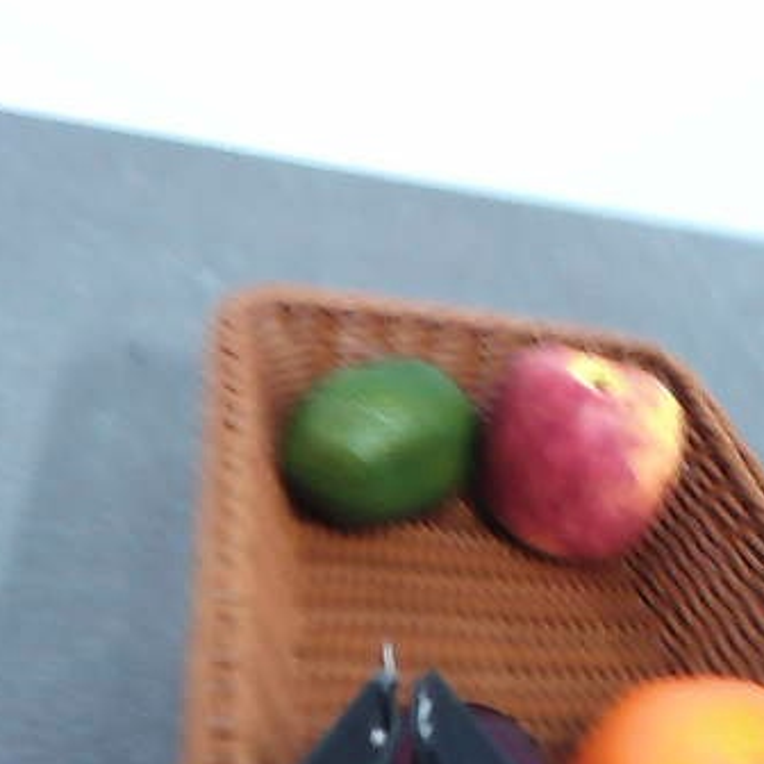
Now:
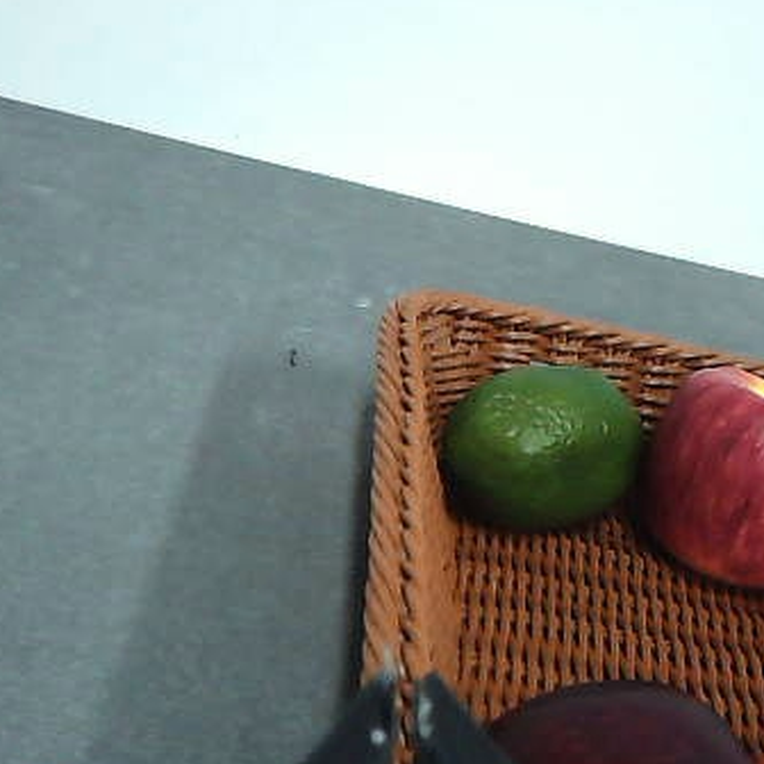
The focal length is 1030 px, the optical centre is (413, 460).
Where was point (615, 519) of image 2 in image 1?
[458, 498]
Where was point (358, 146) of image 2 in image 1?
[197, 103]
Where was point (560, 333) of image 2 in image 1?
[395, 319]
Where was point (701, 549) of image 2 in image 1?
[534, 528]
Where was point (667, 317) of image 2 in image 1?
[520, 266]
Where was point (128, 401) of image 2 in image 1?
out of view
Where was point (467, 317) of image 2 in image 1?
[300, 311]
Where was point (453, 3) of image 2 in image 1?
out of view
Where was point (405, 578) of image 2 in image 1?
[228, 624]
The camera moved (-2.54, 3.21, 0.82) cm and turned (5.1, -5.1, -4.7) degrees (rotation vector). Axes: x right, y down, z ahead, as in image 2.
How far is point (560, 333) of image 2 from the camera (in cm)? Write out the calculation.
In image 1: (395, 319)
Lens distortion: small
With the camera's turn undone = (395, 319) rotated by (-5.1, 5.1, 4.7) degrees = (494, 414)
Parallax in y = 414 - 333 = 81 px
Pixels from centre = 414 - 460 = -46 px
Depth = (focal length × move down - pixels from centre × move ahead) / parallax = (1030 × 3.21 - (-46) × 0.82) / 81 = (3306.3 - (-37.72)) / 81 = 3344.02 / 81 = 41.3 cm
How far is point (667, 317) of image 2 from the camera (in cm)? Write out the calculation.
In image 1: (520, 266)
Lens distortion: small
With the camera's turn undone = (520, 266) rotated by (-5.1, 5.1, 4.7) degrees = (624, 371)
Parallax in y = 371 - 317 = 54 px
Pixels from centre = 371 - 460 = -89 px
Depth = (focal length × move down - pixels from centre × move ahead) / parallax = (1030 × 3.21 - (-89) × 0.82) / 54 = (3306.3 - (-72.98)) / 54 = 3379.28 / 54 = 62.6 cm
